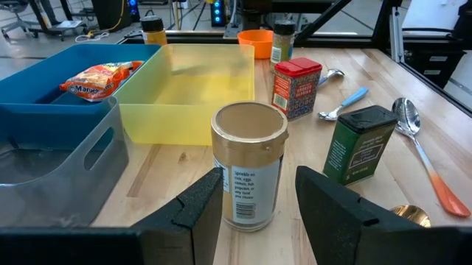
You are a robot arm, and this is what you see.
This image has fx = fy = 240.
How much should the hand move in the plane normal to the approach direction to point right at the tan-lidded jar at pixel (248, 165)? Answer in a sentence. To line the gripper up with the tan-lidded jar at pixel (248, 165) in its own frame, it should move 0.3 cm left and 2.5 cm down.
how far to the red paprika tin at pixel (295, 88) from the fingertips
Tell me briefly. Estimated at 26.7 cm.
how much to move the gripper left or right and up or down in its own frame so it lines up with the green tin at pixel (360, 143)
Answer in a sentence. To line the gripper up with the green tin at pixel (360, 143) in its own frame, it should move 11.1 cm right and 3.4 cm down.
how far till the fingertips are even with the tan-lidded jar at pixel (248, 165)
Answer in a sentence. It's 6.0 cm.
